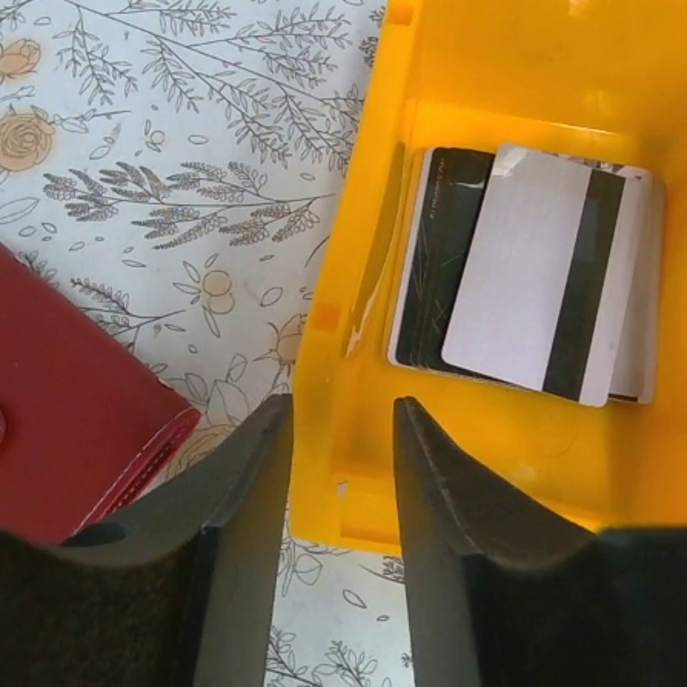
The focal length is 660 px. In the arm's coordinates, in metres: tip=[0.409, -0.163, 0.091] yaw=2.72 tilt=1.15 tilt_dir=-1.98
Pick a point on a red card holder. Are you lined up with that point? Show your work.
Red card holder: pixel (26, 424)
Where the gripper would land if it went straight down: (352, 444)
Gap right in the picture: about -0.106 m
Gap up in the picture: about 0.005 m
Picture right, in the arm's axes = (cos(yaw), sin(yaw)) = (cos(2.72), sin(2.72)) = (-0.912, 0.409)
Picture up, in the arm's axes = (-sin(yaw), cos(yaw)) = (-0.409, -0.912)
Move = gap right * picture right + gap up * picture up = -0.106 * (-0.912, 0.409) + 0.005 * (-0.409, -0.912) = (0.095, -0.048) m
New position = tip + move = (0.409, -0.163) + (0.095, -0.048) = (0.504, -0.211) m
Length of the move = sqrt(0.095^2 + (-0.048)^2) = 0.106 m
Lined up (within 0.02 m)? 0.106 >= 0.02, so no
